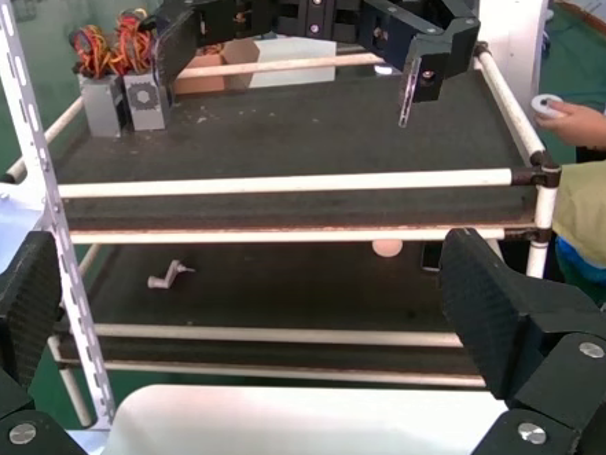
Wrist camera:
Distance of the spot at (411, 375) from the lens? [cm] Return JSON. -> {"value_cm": 139.0}
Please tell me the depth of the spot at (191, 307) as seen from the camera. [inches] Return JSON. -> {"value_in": 61.6}
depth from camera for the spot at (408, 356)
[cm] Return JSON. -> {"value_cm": 143.3}
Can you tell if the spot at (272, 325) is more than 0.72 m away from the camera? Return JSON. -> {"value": true}
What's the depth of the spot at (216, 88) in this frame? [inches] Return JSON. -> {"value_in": 69.5}
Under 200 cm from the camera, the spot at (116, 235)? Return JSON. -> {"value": true}
